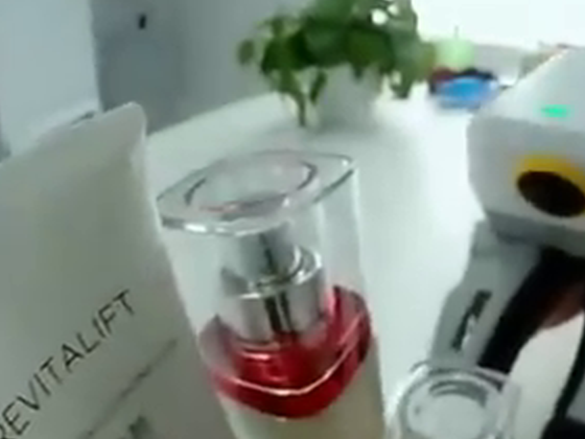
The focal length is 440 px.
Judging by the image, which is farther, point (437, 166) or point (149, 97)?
point (149, 97)

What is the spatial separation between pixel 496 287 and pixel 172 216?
0.416ft

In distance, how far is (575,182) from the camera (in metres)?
0.11

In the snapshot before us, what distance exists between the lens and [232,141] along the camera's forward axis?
36.34 inches

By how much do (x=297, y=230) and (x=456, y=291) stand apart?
102 millimetres

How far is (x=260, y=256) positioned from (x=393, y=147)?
26.20 inches

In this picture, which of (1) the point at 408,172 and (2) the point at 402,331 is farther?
(1) the point at 408,172

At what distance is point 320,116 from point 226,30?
2211mm

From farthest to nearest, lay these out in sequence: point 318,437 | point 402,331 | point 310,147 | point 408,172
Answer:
point 310,147 > point 408,172 > point 402,331 > point 318,437

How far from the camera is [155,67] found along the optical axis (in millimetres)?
3161

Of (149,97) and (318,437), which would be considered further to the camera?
(149,97)

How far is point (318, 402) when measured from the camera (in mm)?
94

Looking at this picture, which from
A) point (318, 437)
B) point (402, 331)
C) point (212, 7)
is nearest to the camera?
point (318, 437)

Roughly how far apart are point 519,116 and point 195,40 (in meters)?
3.14

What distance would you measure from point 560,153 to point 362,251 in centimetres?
30.5

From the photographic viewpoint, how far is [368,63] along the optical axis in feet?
2.54

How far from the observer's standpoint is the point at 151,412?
6.9cm

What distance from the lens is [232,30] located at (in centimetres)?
273.7

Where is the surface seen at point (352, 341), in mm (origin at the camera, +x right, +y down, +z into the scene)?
(14, 29, 103)

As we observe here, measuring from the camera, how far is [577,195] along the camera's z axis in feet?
0.36

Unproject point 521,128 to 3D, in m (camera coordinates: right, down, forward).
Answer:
(0.062, -0.028, 0.111)

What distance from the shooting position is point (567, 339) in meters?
0.25

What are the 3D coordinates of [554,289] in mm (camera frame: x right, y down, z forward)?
(104, 26, 155)
